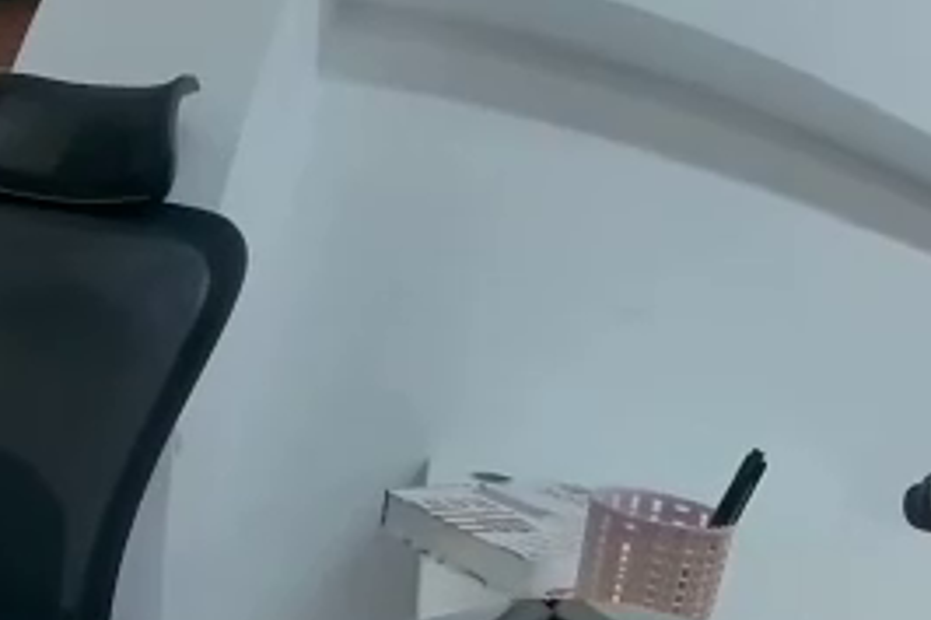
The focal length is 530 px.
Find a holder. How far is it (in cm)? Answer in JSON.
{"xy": [656, 555], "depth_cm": 26.0}
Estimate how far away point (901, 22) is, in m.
0.850
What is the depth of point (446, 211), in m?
0.816
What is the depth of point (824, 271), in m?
0.959
